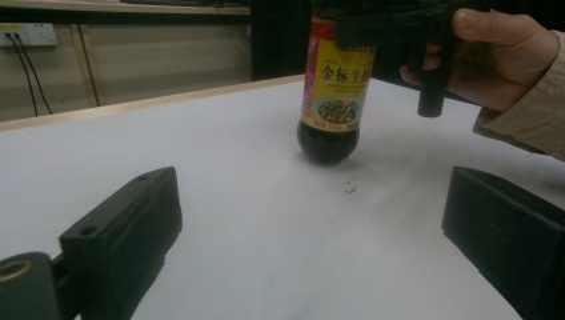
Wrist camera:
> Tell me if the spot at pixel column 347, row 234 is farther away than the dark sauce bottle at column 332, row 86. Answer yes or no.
No
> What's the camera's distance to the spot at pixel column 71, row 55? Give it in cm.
119.3 cm
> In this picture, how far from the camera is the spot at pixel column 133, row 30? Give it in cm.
133.6 cm
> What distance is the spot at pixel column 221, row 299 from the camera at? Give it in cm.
17.0 cm
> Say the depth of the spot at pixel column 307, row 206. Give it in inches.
9.9 in
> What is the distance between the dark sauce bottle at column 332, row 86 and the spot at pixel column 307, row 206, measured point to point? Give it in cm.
10.9 cm
